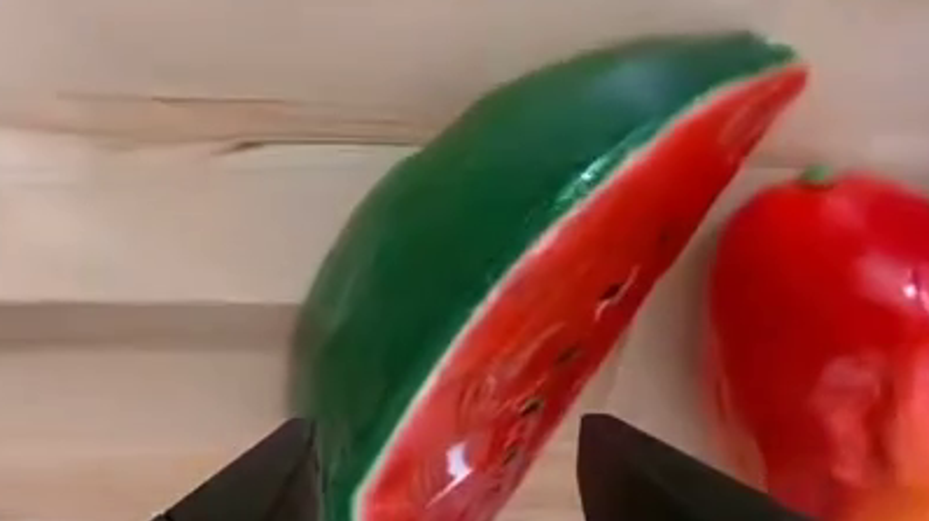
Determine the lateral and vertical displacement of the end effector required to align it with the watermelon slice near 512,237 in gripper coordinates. Right 0.9 centimeters, then up 2.5 centimeters
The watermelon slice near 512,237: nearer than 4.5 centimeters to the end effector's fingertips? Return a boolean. True
